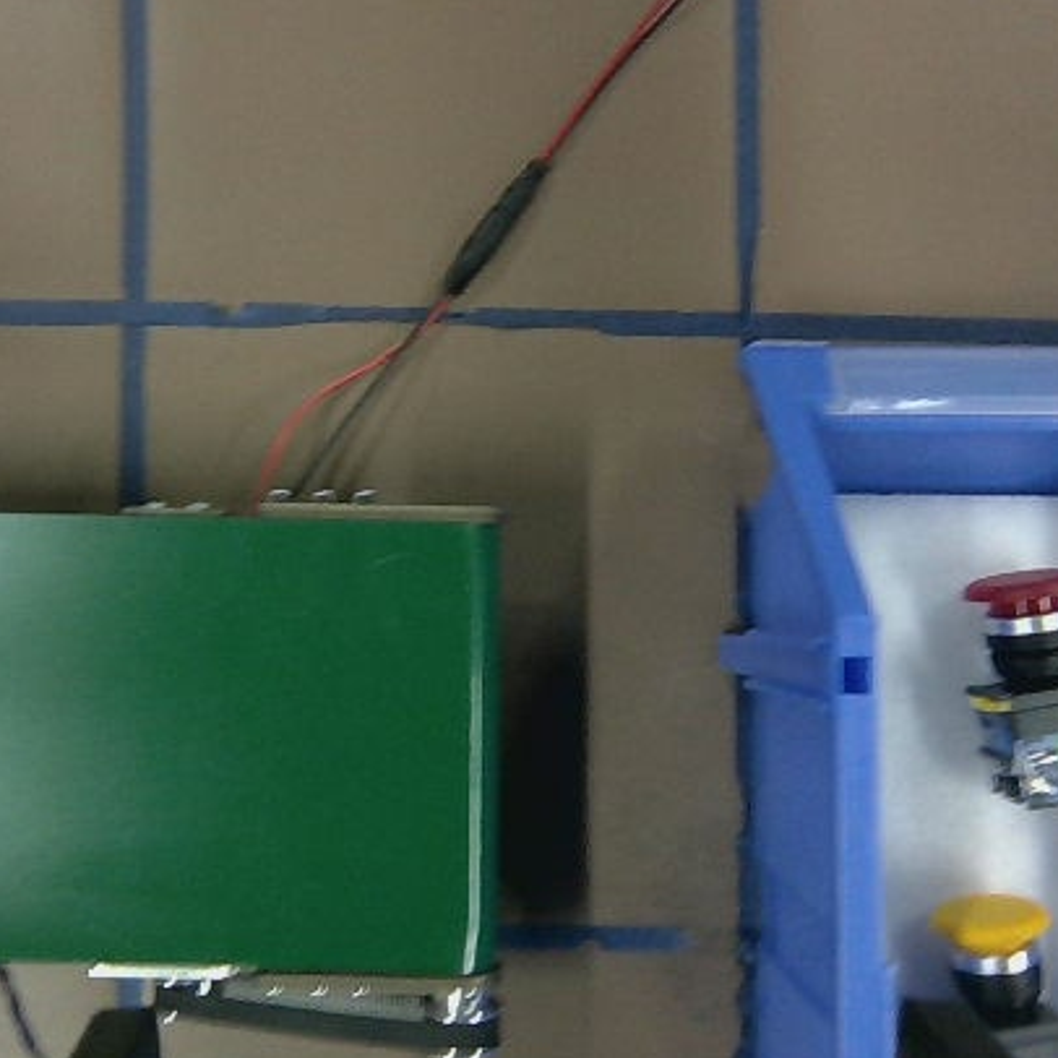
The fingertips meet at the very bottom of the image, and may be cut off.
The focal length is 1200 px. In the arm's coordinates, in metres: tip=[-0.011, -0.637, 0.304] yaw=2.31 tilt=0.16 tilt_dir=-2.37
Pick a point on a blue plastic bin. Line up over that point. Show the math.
Blue plastic bin: pixel (858, 418)
Spot straight below the gripper: (477, 819)
Gap right in the picture ≈ 0.127 m
Gap up in the picture ≈ 0.130 m
Picture right, in the arm's axes = (cos(yaw), sin(yaw)) = (cos(2.31), sin(2.31)) = (-0.674, 0.739)
Picture up, in the arm's axes = (-sin(yaw), cos(yaw)) = (-0.739, -0.674)
Move = gap right * picture right + gap up * picture up = 0.127 * (-0.674, 0.739) + 0.130 * (-0.739, -0.674) = (-0.182, 0.006) m
New position = tip + move = (-0.011, -0.637) + (-0.182, 0.006) = (-0.193, -0.631) m
Distance to move = sqrt((-0.182)^2 + 0.006^2) = 0.182 m
Lined up before moving (within 0.02 m)? 0.182 >= 0.02, so no
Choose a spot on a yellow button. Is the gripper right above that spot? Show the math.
Yellow button: pixel (986, 926)
Spot straight below the gripper: (477, 819)
Gap right in the picture ≈ 0.178 m
Gap up in the picture ≈ -0.043 m
Picture right, in the arm's axes = (cos(yaw), sin(yaw)) = (cos(2.31), sin(2.31)) = (-0.674, 0.739)
Picture up, in the arm's axes = (-sin(yaw), cos(yaw)) = (-0.739, -0.674)
Move = gap right * picture right + gap up * picture up = 0.178 * (-0.674, 0.739) + (-0.043) * (-0.739, -0.674) = (-0.088, 0.161) m
New position = tip + move = (-0.011, -0.637) + (-0.088, 0.161) = (-0.099, -0.476) m
Distance to move = sqrt((-0.088)^2 + 0.161^2) = 0.183 m
Lined up (within 0.02 m)? 0.183 >= 0.02, so no
